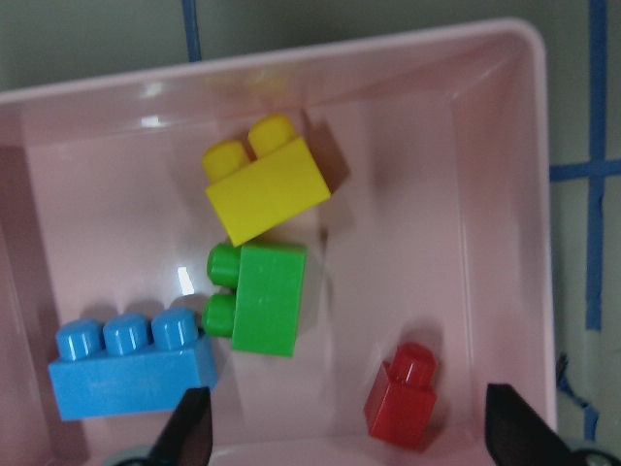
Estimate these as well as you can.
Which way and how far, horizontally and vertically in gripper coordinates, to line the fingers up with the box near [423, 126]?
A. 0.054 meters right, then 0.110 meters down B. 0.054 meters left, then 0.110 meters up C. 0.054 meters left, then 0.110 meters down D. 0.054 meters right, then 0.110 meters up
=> D
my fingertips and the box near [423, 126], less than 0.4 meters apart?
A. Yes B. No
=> A
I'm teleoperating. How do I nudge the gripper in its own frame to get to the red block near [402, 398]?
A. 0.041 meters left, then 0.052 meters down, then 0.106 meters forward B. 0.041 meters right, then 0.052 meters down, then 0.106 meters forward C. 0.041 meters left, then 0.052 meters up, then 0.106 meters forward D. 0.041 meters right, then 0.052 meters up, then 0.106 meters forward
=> B
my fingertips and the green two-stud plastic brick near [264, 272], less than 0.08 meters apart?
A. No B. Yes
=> A
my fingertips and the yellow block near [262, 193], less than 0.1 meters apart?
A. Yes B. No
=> B
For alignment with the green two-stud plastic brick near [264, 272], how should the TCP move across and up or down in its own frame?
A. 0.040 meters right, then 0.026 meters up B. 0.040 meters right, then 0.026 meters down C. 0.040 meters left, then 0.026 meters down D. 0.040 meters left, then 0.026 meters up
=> D
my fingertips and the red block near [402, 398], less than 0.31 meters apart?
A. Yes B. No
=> A
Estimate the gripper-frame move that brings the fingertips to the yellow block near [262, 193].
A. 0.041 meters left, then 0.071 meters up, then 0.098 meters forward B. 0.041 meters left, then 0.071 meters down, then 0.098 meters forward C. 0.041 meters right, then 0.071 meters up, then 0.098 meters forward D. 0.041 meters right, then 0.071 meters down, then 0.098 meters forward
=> A
